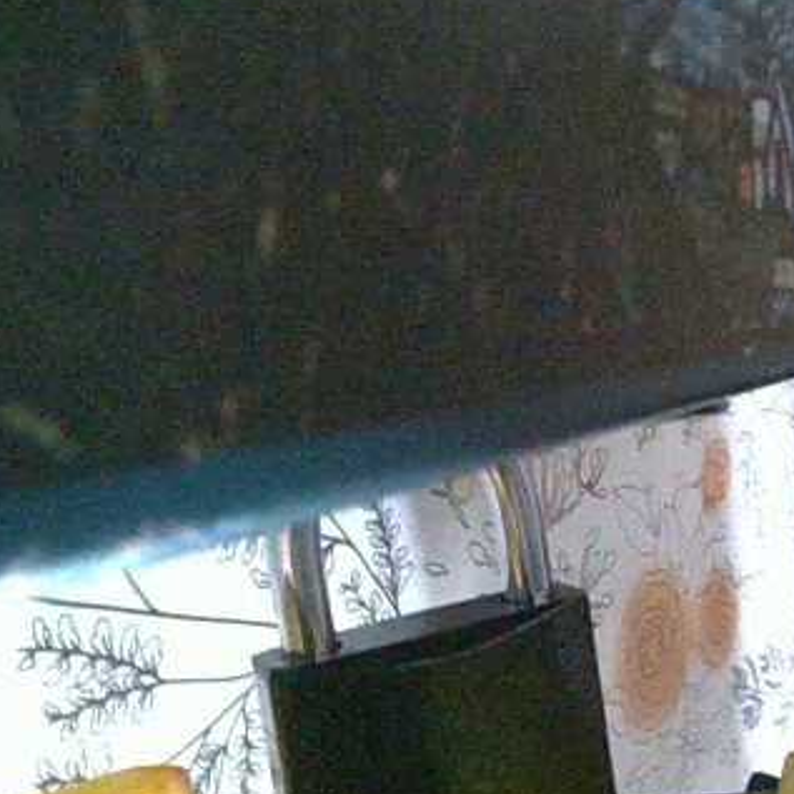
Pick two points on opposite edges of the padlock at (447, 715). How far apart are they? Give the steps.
Physical span ≈ 3.3 cm
Edge pixels: (270, 751), (599, 685)
Apparent span = √((599 - 270)² + (751 - 685)²) = 336 px
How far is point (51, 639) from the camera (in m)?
0.106
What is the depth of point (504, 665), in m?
0.089
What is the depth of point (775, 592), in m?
0.305
